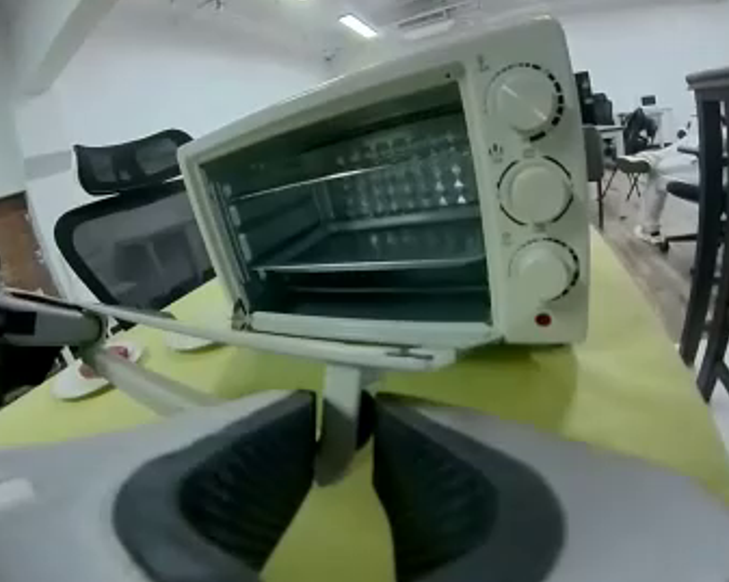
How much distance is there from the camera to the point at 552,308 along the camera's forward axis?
25.0 cm

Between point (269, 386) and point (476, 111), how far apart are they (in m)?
0.324

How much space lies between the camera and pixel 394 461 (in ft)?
0.326

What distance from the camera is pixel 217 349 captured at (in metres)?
0.434

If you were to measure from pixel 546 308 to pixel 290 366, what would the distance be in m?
0.267

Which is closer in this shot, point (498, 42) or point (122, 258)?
point (498, 42)

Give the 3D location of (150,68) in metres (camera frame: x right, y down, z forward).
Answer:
(-2.123, -2.107, 2.338)

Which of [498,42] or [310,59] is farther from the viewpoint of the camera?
[310,59]

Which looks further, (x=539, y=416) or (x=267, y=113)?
(x=267, y=113)

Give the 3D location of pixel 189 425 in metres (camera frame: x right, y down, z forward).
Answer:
(-0.046, 0.038, 0.081)

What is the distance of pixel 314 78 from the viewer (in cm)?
468.1

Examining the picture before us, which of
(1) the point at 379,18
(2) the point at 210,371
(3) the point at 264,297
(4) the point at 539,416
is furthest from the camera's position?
(1) the point at 379,18

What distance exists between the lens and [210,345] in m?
0.447

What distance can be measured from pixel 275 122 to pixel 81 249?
2.054ft

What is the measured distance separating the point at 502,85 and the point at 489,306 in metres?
0.207

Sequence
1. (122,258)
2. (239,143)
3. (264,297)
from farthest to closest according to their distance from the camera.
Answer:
(122,258)
(264,297)
(239,143)

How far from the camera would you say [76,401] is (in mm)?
359

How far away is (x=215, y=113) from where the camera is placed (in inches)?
123.20

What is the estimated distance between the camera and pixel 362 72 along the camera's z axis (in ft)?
0.714

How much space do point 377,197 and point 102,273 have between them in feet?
2.063

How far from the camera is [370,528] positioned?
0.598 ft

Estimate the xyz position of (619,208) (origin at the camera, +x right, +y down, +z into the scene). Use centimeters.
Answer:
(242.6, -67.7, 258.5)

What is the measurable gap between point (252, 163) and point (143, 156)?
573mm
